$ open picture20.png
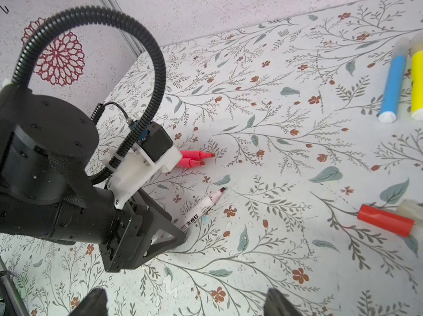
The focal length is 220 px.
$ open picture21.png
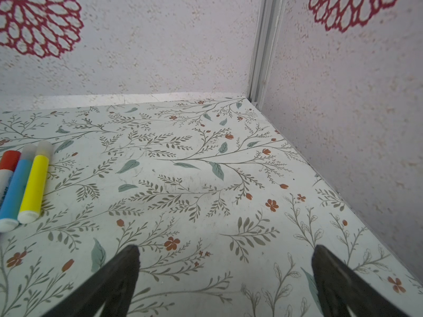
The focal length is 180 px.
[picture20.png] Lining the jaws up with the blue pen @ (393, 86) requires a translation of 25 cm right and 5 cm up.
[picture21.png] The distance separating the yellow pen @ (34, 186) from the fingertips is 25 cm.
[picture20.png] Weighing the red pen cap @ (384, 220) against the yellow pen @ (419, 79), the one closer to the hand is the red pen cap.
